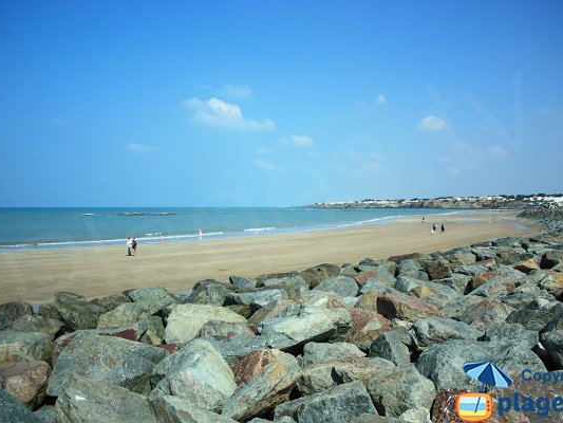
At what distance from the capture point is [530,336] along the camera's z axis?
4420 millimetres

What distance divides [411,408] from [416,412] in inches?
3.5

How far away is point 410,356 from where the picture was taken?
4.91 meters

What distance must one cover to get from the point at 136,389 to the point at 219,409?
3.53ft

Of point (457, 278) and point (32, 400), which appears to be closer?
point (32, 400)

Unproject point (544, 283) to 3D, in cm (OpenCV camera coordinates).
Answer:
(483, 133, 791)

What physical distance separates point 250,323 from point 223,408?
2.80 metres

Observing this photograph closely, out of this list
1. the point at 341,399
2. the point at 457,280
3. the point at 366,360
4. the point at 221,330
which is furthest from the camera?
the point at 457,280

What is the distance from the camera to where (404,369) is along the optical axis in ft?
12.6

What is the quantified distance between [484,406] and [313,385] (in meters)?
1.50

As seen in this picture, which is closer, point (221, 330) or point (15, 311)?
point (221, 330)

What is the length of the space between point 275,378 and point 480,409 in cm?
167

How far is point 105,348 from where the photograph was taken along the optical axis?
15.3 ft

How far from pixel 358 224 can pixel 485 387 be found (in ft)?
166

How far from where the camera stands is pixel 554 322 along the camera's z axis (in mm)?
4824

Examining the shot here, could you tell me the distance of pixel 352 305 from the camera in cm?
741

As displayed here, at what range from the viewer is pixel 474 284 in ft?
28.9

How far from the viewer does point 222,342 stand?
16.4 ft

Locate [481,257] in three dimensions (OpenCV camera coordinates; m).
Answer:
(6.10, 1.41, 13.19)

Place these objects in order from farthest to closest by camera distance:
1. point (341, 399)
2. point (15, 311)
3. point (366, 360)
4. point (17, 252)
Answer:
point (17, 252), point (15, 311), point (366, 360), point (341, 399)

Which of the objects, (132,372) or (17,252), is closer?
(132,372)

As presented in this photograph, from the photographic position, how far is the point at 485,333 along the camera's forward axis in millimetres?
4967

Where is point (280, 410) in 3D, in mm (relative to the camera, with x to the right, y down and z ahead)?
(-8, 1706, 3733)
